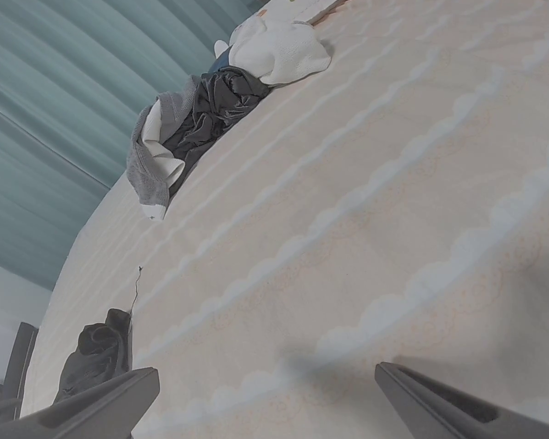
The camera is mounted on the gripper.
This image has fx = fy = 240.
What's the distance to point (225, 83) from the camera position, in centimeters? Roughly 37.2 cm.
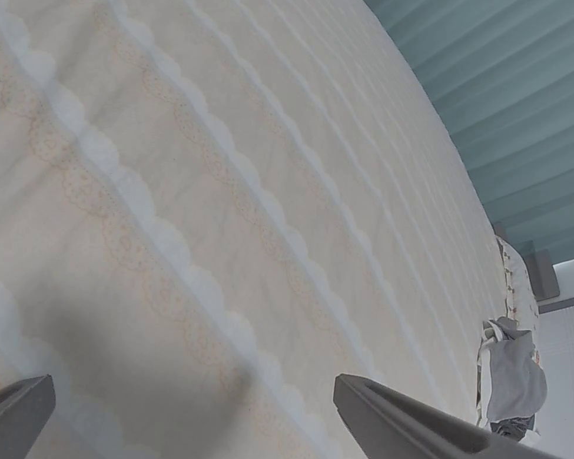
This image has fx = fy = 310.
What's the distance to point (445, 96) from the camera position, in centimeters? Roughly 138.7 cm.
